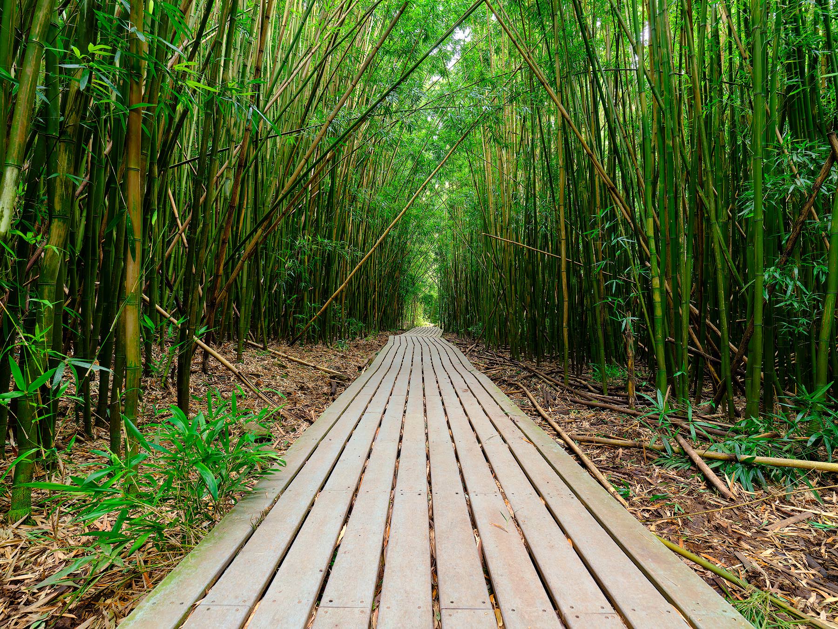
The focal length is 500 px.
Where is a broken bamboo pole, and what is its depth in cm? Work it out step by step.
Position in the image: (576, 449)
Endpoints: (519, 382), (626, 507)
Apparent size = √((626 − 519)² + (507 − 382)²) = 165 px
Actual size ≈ 82.6 cm
Depth = focal length × actual size / apparent size = 500 × 82.6 / 165 = 250.3 cm
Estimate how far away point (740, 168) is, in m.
3.146
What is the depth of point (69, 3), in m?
1.980
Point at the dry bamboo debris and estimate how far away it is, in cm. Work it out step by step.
Position in the image: (219, 359)
Endpoints: (142, 295), (276, 406)
Apparent size = √((276 − 142)² + (406 − 295)²) = 174 px
Actual size ≈ 108.4 cm
Depth = focal length × actual size / apparent size = 500 × 108.4 / 174 = 311.5 cm
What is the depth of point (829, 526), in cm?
198.3
